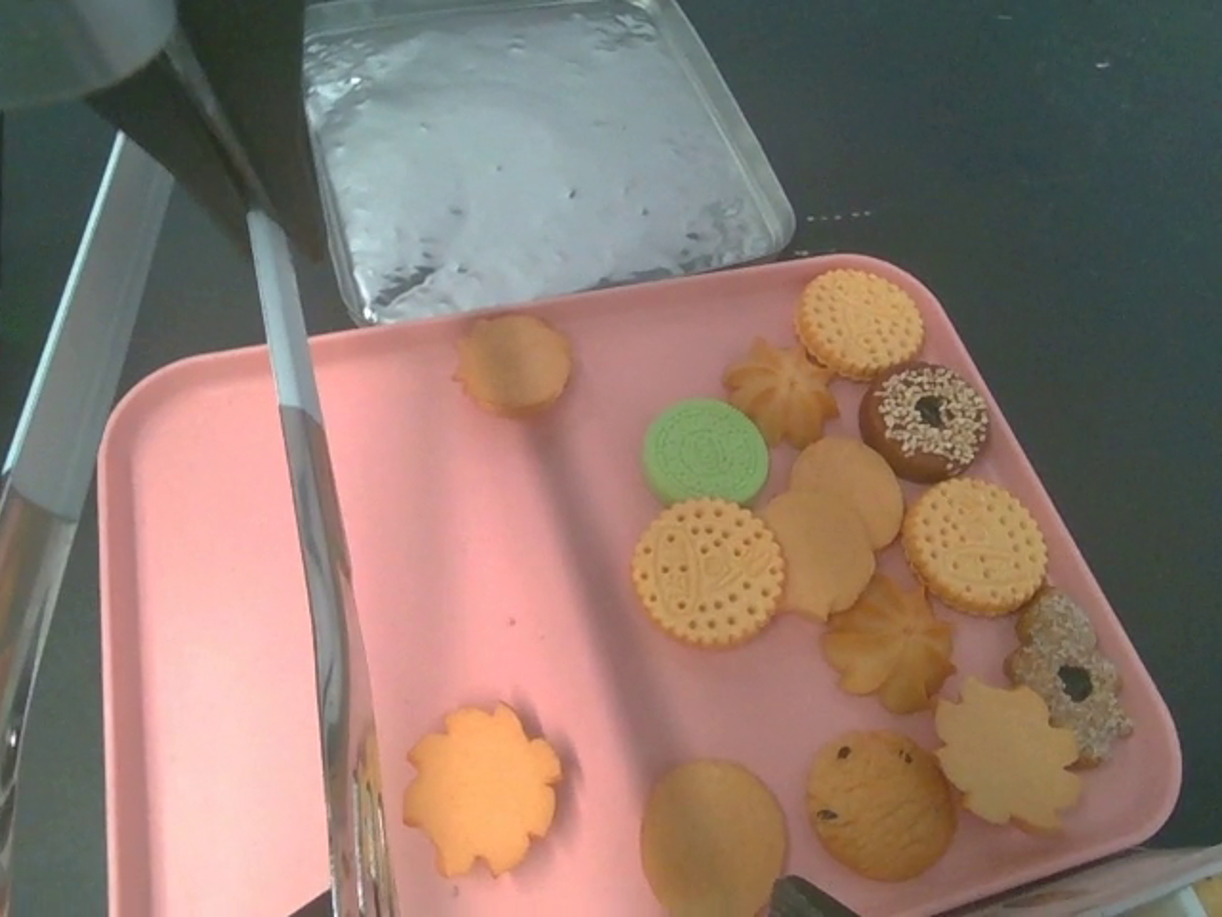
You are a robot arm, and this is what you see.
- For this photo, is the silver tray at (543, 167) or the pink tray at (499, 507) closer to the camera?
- the pink tray
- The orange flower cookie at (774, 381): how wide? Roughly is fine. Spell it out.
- four centimetres
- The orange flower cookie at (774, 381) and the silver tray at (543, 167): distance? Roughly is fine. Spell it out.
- thirteen centimetres
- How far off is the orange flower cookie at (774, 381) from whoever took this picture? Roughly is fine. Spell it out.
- twenty-nine centimetres
